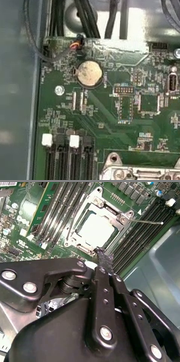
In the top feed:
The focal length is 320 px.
> Is the breadth of the coin battery located at x=88, y=73 smaller than 0.38 inches?
Options: No | Yes
No
> Distance of the cpu cover located at x=144, y=177 relative to the coin battery located at x=88, y=73? No need to be exact.
4 inches.
